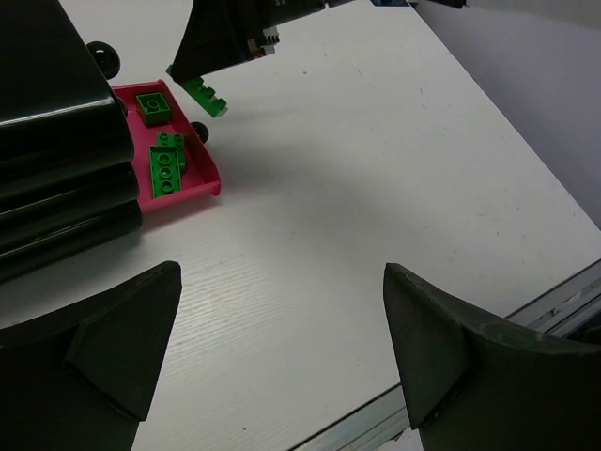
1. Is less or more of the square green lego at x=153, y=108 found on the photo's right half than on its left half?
less
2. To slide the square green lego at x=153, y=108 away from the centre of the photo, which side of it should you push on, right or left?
right
